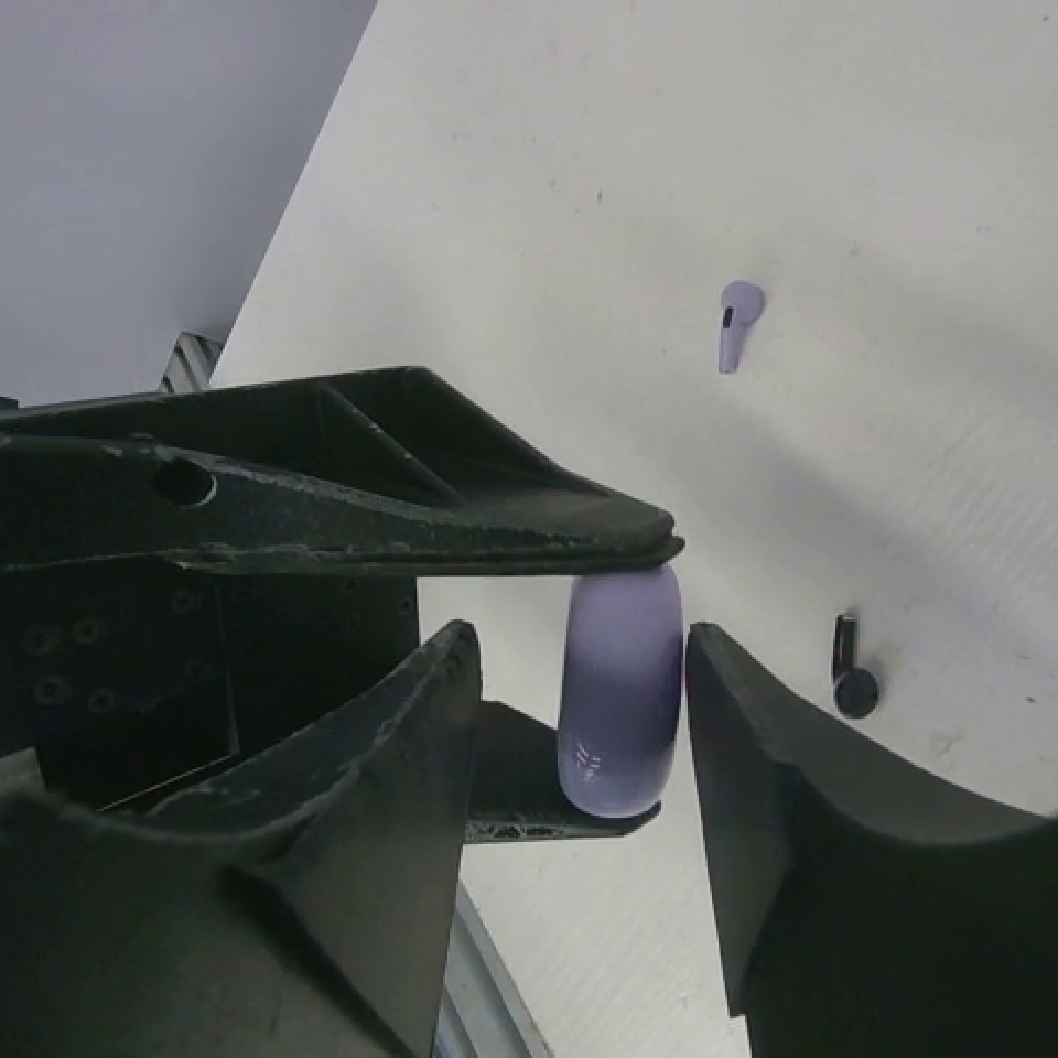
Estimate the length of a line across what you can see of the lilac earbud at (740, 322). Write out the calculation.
Real size ≈ 2.8 cm
Endpoints: (739, 361), (743, 281)
Apparent size = √((743 - 739)² + (361 - 281)²) = 80 px
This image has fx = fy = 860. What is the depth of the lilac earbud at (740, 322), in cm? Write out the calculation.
Depth = focal length · real size / apparent size = 860 · 2.8 / 80 = 30.1 cm
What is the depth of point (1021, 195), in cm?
25.4
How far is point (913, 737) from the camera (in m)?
0.255
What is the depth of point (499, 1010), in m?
0.357
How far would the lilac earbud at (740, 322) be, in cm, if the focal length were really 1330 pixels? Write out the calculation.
Depth = focal length · real size / apparent size = 1330 · 2.8 / 80 = 46.5 cm
